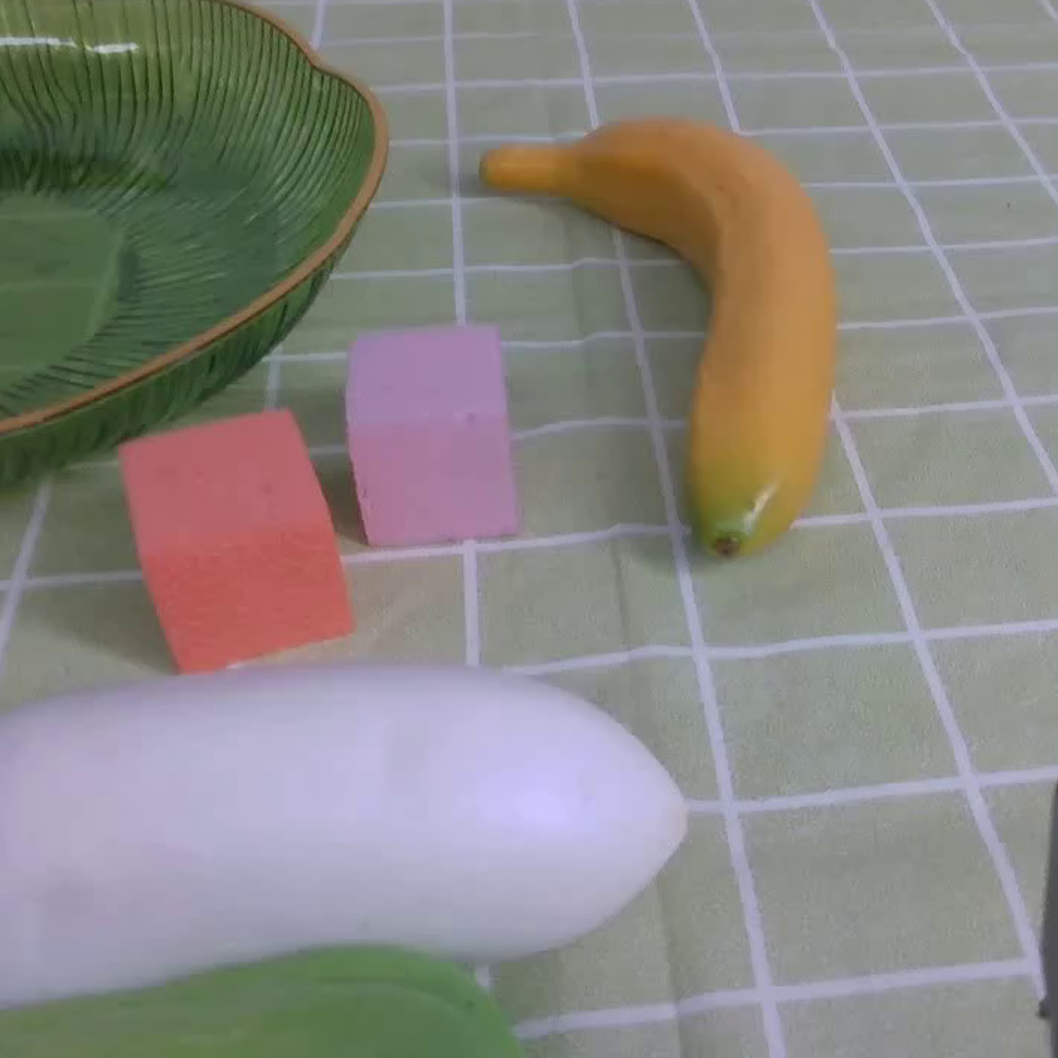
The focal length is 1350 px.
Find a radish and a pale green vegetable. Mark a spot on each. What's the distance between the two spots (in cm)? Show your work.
Radish: at (242, 836), depth ≈ 19.7 cm
Pale green vegetable: at (229, 1007), depth ≈ 19.6 cm
Difference in the image plane ≈ 2.4 cm
Depth difference = 19.7 − 19.6 = 0.1 cm
Distance = √(difference in the image plane² + depth difference²) = √(2.4² + 0.1²) = 2.4 cm
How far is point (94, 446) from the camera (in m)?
0.30
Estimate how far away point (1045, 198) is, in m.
0.44
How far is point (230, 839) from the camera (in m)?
0.20
